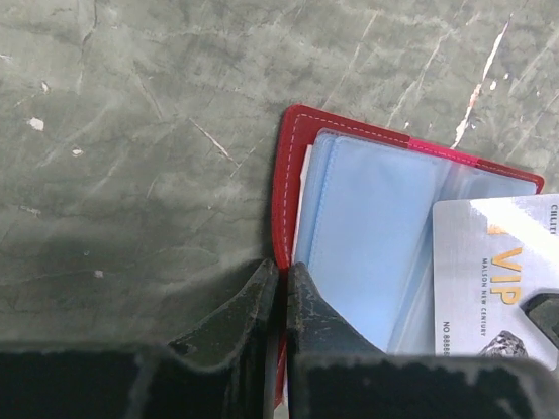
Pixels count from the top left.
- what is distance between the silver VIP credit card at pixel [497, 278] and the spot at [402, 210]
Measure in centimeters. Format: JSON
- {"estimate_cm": 5.5}
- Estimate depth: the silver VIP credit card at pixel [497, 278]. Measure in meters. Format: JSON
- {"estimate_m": 0.183}
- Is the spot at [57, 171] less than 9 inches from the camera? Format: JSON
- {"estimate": true}
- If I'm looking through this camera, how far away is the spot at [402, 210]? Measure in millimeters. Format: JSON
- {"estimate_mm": 173}
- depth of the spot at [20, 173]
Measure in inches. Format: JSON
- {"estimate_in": 4.4}
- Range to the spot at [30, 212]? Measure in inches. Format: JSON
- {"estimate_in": 4.5}
